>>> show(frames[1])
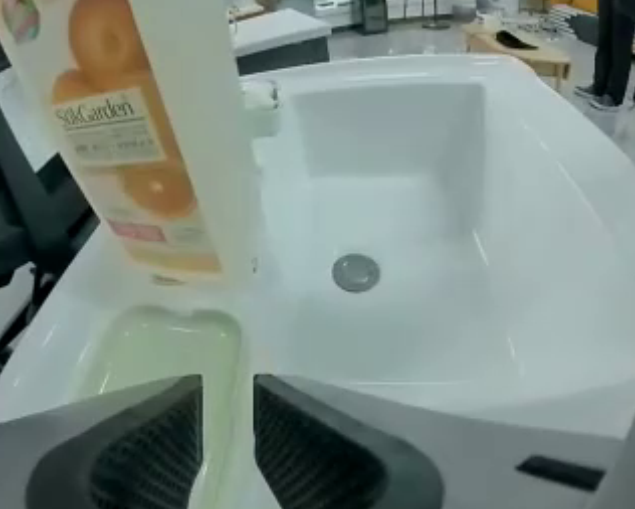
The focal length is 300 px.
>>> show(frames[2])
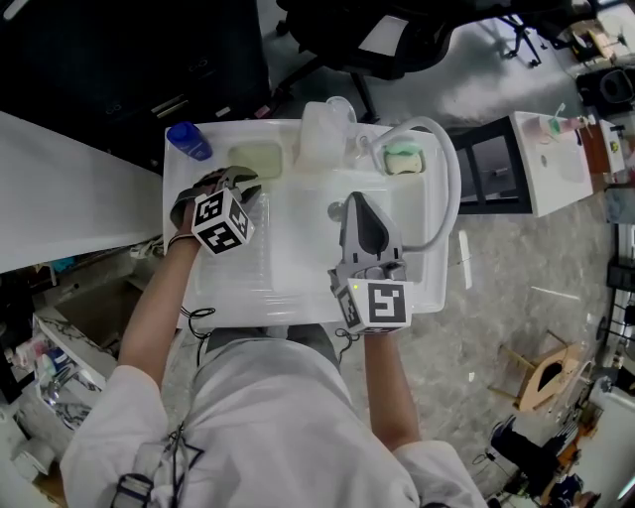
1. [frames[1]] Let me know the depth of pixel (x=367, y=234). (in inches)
15.9 in
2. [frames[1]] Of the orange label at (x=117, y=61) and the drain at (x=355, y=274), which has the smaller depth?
the orange label
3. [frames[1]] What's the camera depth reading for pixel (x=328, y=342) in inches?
13.0 in
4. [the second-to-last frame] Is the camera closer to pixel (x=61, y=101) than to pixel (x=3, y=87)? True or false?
true
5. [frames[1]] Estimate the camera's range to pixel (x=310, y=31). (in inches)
28.8 in
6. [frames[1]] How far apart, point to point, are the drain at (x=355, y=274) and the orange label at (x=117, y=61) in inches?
13.0 in
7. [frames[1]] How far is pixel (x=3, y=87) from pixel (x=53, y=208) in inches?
8.1 in
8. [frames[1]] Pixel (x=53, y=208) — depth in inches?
13.8 in
